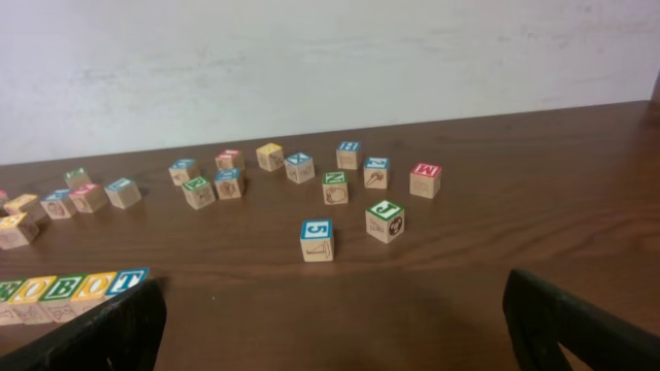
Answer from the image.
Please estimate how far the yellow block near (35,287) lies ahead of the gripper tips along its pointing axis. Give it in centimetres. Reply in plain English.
In the pointing direction, the distance still to close between the jaws and the yellow block near (35,287) is 16.6 centimetres.
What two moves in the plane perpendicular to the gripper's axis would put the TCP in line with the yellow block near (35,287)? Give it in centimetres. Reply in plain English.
In the gripper's frame, pointing the fingers straight at the yellow block near (35,287) calls for a shift of 27.1 centimetres left and 14.4 centimetres down.
